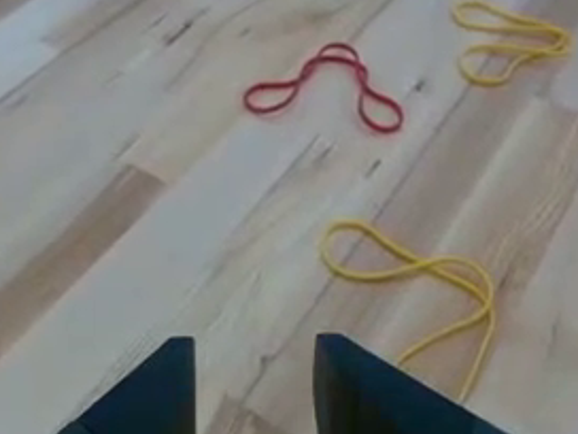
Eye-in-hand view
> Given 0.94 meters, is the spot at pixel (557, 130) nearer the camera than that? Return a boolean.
True
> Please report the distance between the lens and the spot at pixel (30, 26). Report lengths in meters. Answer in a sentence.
The spot at pixel (30, 26) has a depth from the camera of 0.453 meters.
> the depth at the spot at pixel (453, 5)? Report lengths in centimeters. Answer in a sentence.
From where the picture was taken, the spot at pixel (453, 5) is about 48.9 centimeters away.
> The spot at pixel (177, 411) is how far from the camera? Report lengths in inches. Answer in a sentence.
Looking through the camera, the spot at pixel (177, 411) is about 3.1 inches away.
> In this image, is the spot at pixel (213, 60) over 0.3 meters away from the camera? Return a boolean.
True
